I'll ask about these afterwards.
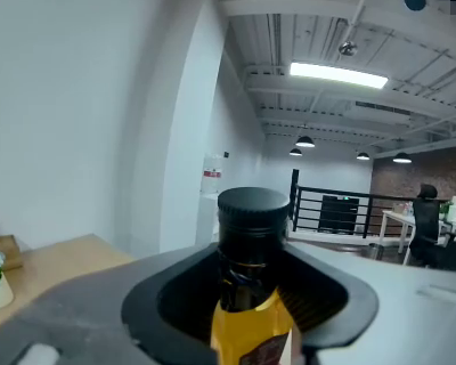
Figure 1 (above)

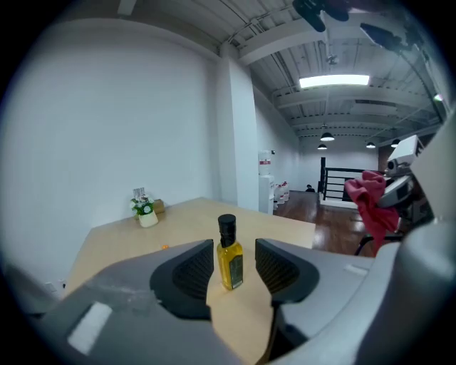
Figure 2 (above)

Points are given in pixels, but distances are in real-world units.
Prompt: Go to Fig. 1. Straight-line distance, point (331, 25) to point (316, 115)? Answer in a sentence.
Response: In the real scene, point (331, 25) and point (316, 115) are separated by 2.87 m, point to point.

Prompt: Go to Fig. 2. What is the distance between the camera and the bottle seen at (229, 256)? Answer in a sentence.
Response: Seen from the camera, the bottle seen at (229, 256) lies at a depth of 0.14 m.

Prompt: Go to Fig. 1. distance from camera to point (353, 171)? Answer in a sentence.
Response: The distance from the camera to point (353, 171) is 4.12 m.

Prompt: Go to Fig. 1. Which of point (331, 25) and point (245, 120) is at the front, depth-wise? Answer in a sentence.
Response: Of point (331, 25) and point (245, 120), nearest the camera position is point (331, 25).

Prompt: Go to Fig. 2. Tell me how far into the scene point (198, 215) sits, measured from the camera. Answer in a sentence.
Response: Point (198, 215) lies at roughly 0.67 m from the camera.

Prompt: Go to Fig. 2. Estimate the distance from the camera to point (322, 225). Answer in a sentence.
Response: Point (322, 225) lies at roughly 1.47 m from the camera.

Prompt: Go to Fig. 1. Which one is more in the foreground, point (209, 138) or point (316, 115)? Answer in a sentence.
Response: Between point (209, 138) and point (316, 115), the one closer to the camera is point (209, 138).

